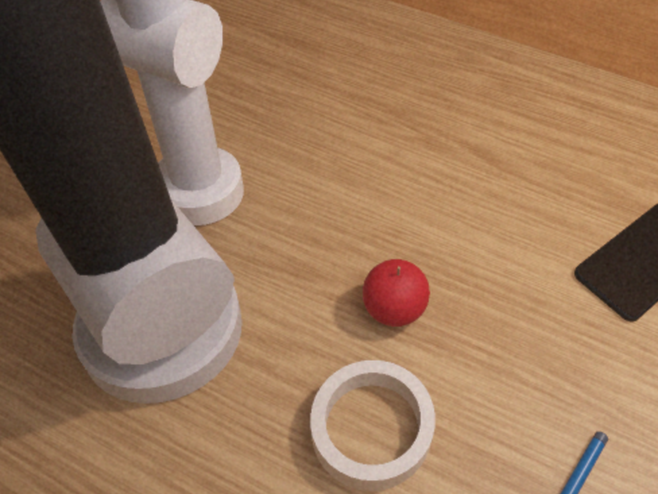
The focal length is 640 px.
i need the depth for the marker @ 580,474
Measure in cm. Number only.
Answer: 48.8
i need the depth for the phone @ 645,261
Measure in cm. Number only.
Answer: 61.6
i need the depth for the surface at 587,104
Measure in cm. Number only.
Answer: 77.9
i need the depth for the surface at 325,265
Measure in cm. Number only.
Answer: 63.2
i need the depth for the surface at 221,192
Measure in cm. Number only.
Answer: 64.7
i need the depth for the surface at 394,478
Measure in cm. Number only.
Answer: 48.5
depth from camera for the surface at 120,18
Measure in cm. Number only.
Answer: 50.9
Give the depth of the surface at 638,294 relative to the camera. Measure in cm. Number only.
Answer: 59.1
